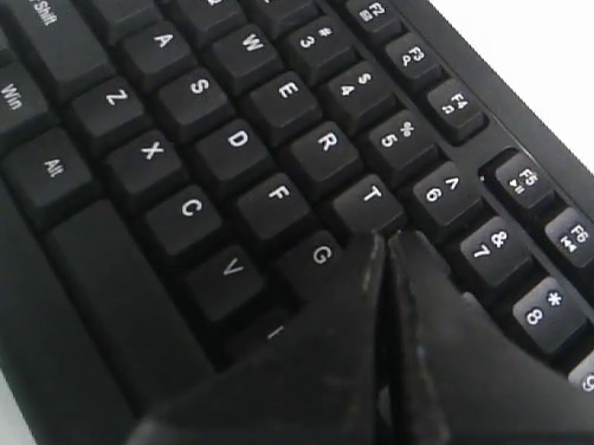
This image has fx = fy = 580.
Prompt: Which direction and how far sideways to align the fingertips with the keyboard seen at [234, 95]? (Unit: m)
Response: 0.040 m left.

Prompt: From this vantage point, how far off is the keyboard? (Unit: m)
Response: 0.159 m.

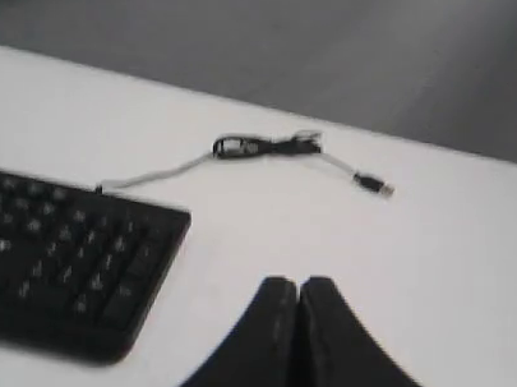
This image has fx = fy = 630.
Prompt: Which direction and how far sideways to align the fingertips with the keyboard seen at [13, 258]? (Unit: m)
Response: 0.176 m left.

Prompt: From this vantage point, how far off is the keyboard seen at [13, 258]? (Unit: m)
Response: 0.407 m.

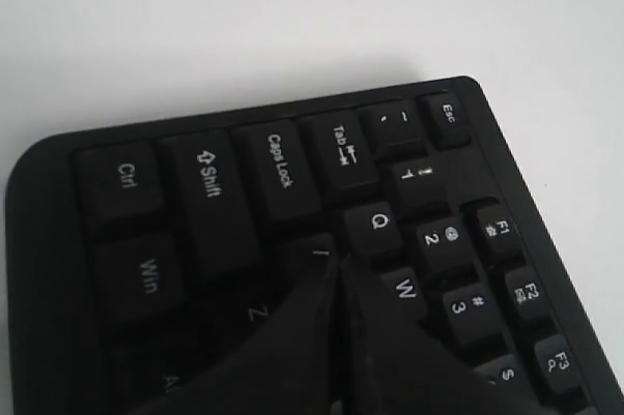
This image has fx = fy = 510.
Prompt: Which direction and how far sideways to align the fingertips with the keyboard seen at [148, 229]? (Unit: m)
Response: 0.044 m left.

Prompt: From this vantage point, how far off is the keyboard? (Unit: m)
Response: 0.120 m.

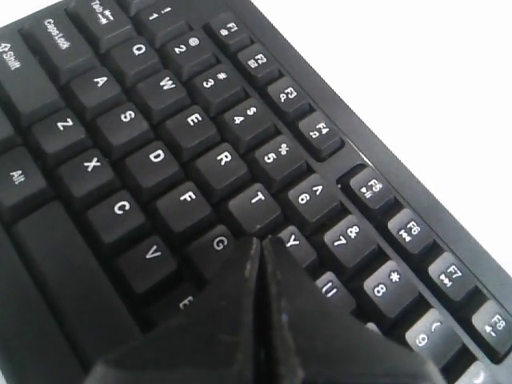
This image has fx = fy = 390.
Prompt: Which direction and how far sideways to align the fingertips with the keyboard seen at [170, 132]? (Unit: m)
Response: 0.031 m left.

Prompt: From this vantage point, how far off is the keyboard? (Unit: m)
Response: 0.140 m.

